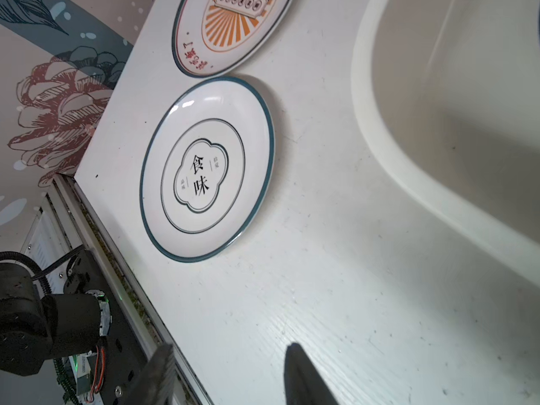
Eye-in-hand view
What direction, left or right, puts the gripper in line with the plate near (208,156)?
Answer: Left
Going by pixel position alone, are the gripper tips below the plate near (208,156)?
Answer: Yes
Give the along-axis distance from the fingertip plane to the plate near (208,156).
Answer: 229 mm
